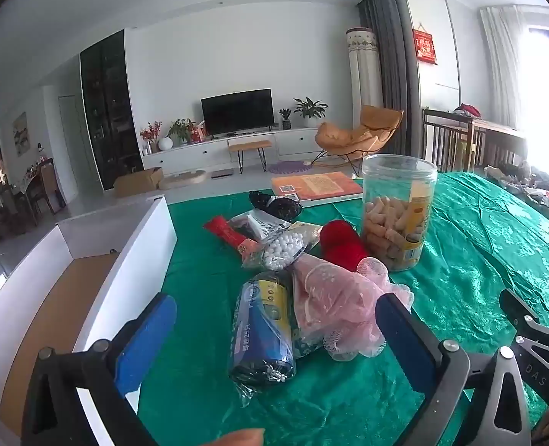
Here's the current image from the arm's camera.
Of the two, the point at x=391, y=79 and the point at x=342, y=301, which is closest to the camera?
point at x=342, y=301
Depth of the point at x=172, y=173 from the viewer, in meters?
3.03
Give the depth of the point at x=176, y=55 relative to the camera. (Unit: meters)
2.44
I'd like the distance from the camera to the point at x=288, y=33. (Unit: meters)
2.47
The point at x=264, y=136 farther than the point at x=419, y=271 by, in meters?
2.66
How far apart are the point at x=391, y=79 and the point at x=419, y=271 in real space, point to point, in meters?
3.11
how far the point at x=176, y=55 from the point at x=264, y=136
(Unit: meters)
1.79
